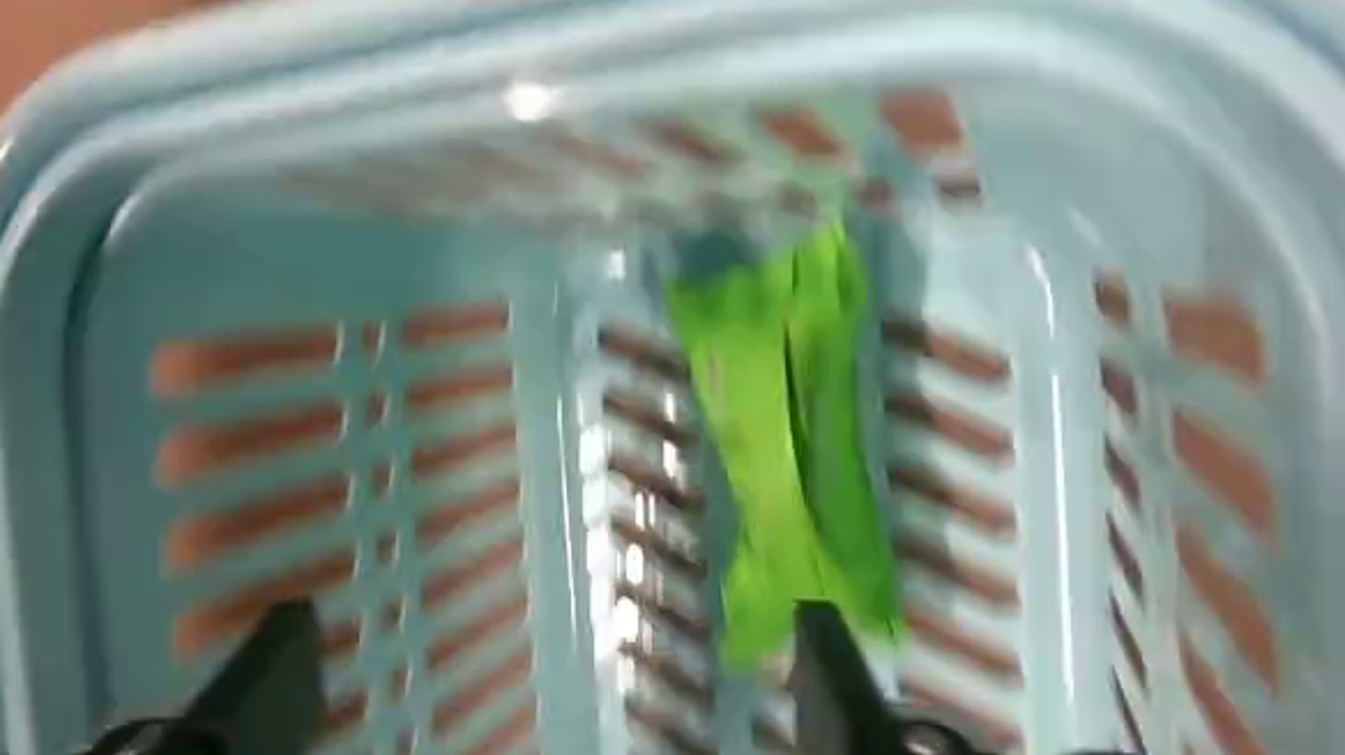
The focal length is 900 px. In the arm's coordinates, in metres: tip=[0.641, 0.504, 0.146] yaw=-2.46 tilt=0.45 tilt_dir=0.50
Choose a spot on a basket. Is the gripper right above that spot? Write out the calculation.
Basket: at (284, 118)
Spot straight below the gripper: (737, 489)
Gap right in the picture: about -0.031 m
Gap up in the picture: about 0.084 m
Picture right, in the arm's axes = (cos(yaw), sin(yaw)) = (cos(-2.46), sin(-2.46)) = (-0.777, -0.630)
Picture up, in the arm's axes = (-sin(yaw), cos(yaw)) = (0.630, -0.777)
Move = gap right * picture right + gap up * picture up = -0.031 * (-0.777, -0.630) + 0.084 * (0.630, -0.777) = (0.077, -0.046) m
Goal = tip + move = (0.641, 0.504) + (0.077, -0.046) = (0.718, 0.458) m
Length of the move = sqrt(0.077^2 + (-0.046)^2) = 0.090 m
Lined up (within 0.02 m)? 0.090 >= 0.02, so no
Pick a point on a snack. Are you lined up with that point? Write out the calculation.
Snack: at (793, 440)
Spot straight below the gripper: (737, 489)
Gap right in the picture: about 0.016 m
Gap up in the picture: about 0.015 m
Picture right, in the arm's axes = (cos(yaw), sin(yaw)) = (cos(-2.46), sin(-2.46)) = (-0.777, -0.630)
Picture up, in the arm's axes = (-sin(yaw), cos(yaw)) = (0.630, -0.777)
Move = gap right * picture right + gap up * picture up = 0.016 * (-0.777, -0.630) + 0.015 * (0.630, -0.777) = (-0.003, -0.022) m
Goal = tip + move = (0.641, 0.504) + (-0.003, -0.022) = (0.638, 0.482) m
Length of the move = sqrt((-0.003)^2 + (-0.022)^2) = 0.022 m
Lined up (within 0.02 m)? 0.022 >= 0.02, so no
